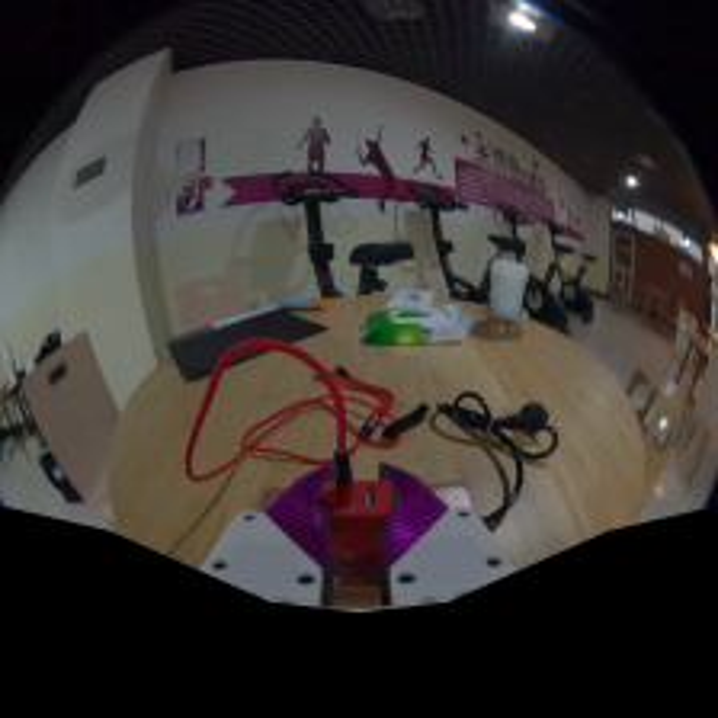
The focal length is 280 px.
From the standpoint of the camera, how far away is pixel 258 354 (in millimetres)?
507

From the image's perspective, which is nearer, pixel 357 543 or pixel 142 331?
pixel 357 543

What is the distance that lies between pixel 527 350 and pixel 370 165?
2.123 m

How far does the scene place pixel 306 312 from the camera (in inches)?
29.24

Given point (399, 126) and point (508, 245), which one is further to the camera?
point (399, 126)

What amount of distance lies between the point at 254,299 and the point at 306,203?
2.700 ft

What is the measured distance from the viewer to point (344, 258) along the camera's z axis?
2.147 m

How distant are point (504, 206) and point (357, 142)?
210.4 centimetres

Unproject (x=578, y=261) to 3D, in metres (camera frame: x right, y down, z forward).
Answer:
(4.753, -2.098, 4.363)

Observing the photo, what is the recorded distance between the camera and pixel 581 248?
4369 mm

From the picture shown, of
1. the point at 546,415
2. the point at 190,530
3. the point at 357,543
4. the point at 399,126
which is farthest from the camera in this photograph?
the point at 399,126

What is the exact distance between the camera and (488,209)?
266.6 cm

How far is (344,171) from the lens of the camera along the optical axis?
1833 mm

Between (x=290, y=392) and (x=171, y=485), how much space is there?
0.213 metres

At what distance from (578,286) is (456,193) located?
8.290 feet

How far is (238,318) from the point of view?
2.194ft

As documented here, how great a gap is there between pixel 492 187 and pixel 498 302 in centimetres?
304.7

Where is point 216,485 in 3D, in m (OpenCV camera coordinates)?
(-0.140, 0.125, 0.228)

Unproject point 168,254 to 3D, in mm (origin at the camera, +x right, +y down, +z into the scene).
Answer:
(-1325, -716, 1507)

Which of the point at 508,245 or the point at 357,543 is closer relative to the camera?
the point at 357,543

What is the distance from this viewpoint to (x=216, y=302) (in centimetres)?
129.9

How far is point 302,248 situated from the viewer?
196.6 centimetres

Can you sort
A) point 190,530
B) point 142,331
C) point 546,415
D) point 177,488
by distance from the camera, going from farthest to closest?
point 142,331 > point 546,415 > point 177,488 > point 190,530
